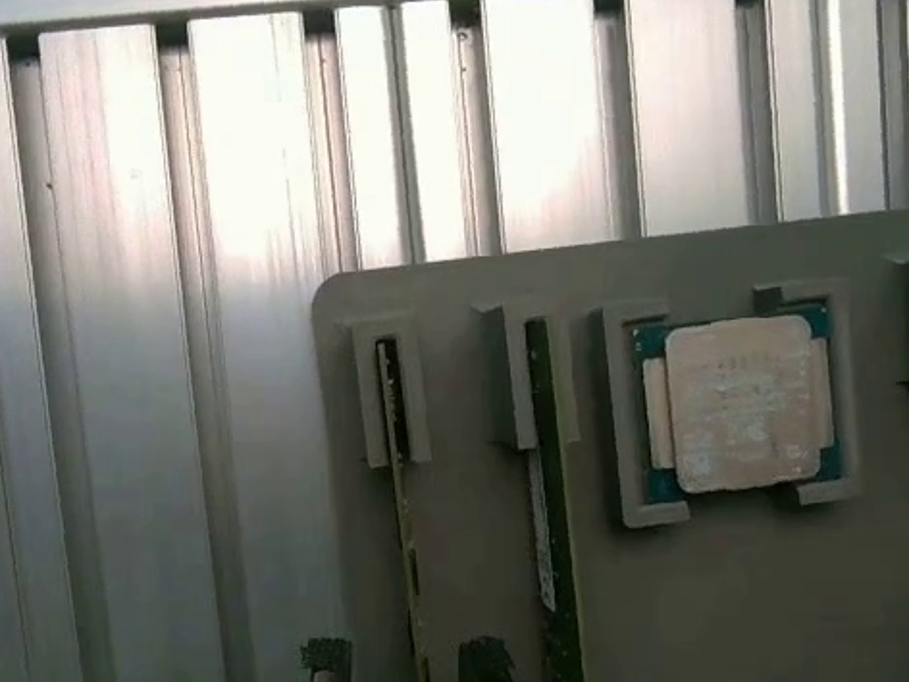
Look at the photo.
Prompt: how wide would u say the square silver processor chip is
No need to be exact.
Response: 4 centimetres

